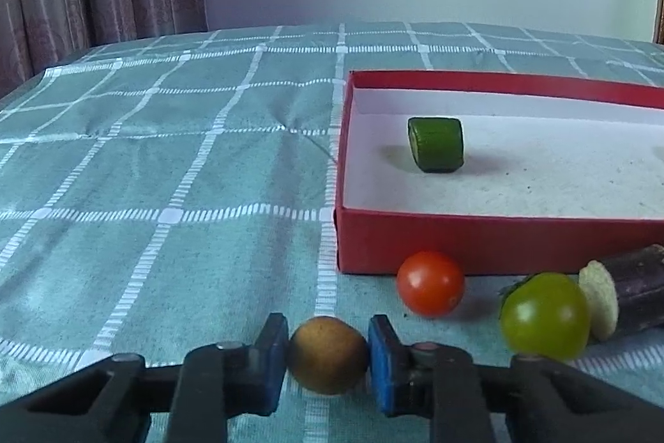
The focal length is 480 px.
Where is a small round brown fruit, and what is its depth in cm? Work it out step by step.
Position in the image: (329, 361)
Opposite edges: (312, 391), (343, 322)
Span in the image = √((343 − 312)² + (391 − 322)²) = 76 px
Physical span ≈ 2.3 cm
Depth = focal length × physical span ÷ span in the image = 480 × 2.3 ÷ 76 = 14.5 cm
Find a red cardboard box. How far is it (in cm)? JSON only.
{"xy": [536, 243], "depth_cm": 19.0}
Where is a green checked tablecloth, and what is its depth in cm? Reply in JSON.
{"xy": [89, 188], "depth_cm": 28.4}
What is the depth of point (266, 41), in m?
0.59
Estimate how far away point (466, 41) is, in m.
0.56
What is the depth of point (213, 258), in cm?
22.4
